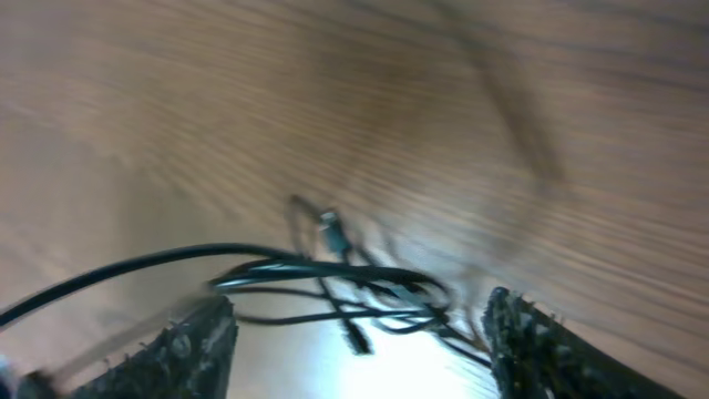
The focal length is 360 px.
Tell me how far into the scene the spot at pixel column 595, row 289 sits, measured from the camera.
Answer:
22.3 cm
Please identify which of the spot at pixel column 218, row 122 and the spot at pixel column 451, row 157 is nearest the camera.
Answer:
the spot at pixel column 451, row 157
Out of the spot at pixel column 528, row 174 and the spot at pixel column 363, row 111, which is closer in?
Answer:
the spot at pixel column 528, row 174
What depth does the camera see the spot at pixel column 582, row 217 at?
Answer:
22.6 cm
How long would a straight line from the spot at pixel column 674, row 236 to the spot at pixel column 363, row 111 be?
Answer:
21.8 cm
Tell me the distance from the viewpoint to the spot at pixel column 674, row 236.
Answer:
20.5 cm
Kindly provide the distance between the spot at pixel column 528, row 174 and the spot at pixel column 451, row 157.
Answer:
5.3 cm
